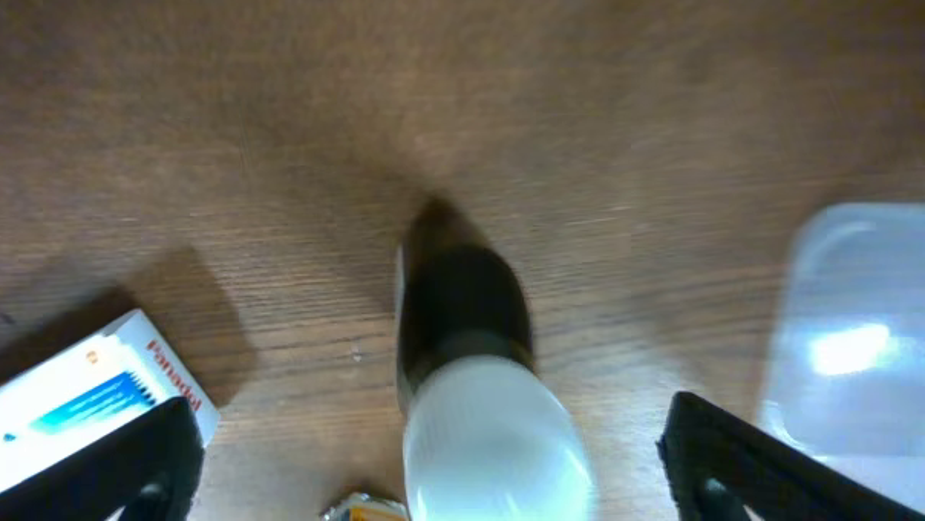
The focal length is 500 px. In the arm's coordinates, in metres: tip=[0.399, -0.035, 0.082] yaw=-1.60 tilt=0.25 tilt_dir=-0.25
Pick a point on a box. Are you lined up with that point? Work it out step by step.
Box: pixel (78, 396)
Going straight down, the gripper lands at: (431, 422)
Gap right in the image ≈ -0.108 m
Gap up in the image ≈ -0.027 m, ignoring height (the point only appears above the landing spot because of the viewpoint)
Image right, in the arm's axes = (cos(yaw), sin(yaw)) = (cos(-1.60), sin(-1.60)) = (-0.029, -1.000)
Image up, in the arm's axes = (-sin(yaw), cos(yaw)) = (1.000, -0.029)
Move = gap right × image right + gap up × image up = -0.108 × (-0.029, -1.000) + (-0.027) × (1.000, -0.029) = (-0.024, 0.109) m
Goal = tip + move = (0.399, -0.035) + (-0.024, 0.109) = (0.375, 0.074) m
Length of the move = √((-0.024)² + 0.109²) = 0.112 m
Lined up (within 0.02 m)? 0.112 ≥ 0.02, so no
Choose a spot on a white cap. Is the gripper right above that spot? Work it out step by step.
White cap: pixel (498, 466)
Going straight down, the gripper lands at: (431, 422)
Gap right in the image ≈ 0.009 m
Gap up in the image ≈ 0.005 m, ignoring height (the point only appears below the landing spot because of the viewpoint)
Image right, in the arm's axes = (cos(yaw), sin(yaw)) = (cos(-1.60), sin(-1.60)) = (-0.029, -1.000)
Image up, in the arm's axes = (-sin(yaw), cos(yaw)) = (1.000, -0.029)
Move = gap right × image right + gap up × image up = 0.009 × (-0.029, -1.000) + 0.005 × (1.000, -0.029) = (0.005, -0.009) m
Goal = tip + move = (0.399, -0.035) + (0.005, -0.009) = (0.404, -0.044) m
Length of the move = √(0.005² + (-0.009)²) = 0.010 m
Lined up (within 0.02 m)? 0.010 < 0.02, so yes
